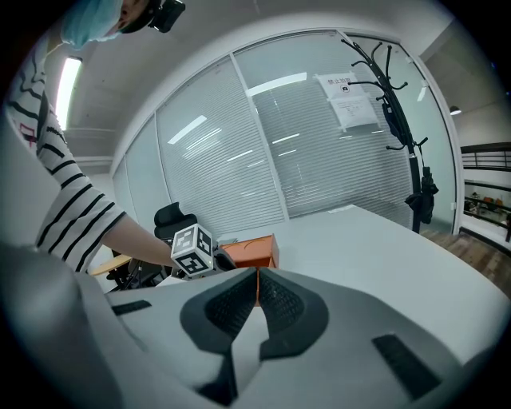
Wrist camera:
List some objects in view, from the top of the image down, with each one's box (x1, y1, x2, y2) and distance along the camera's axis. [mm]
1. black office chair: [154, 202, 197, 276], 958 mm
2. orange box: [220, 235, 279, 268], 365 mm

